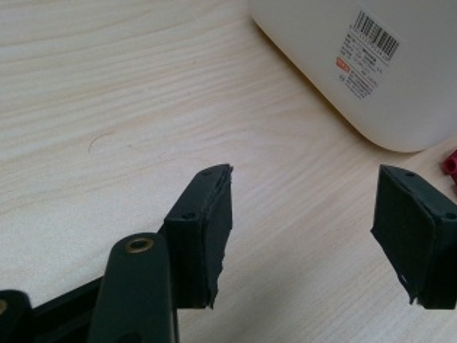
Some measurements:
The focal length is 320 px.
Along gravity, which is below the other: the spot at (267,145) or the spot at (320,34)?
the spot at (267,145)

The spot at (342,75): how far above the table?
3.2 centimeters

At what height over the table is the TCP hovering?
3.8 centimeters

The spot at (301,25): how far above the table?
3.8 centimeters

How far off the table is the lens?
13.1 centimeters

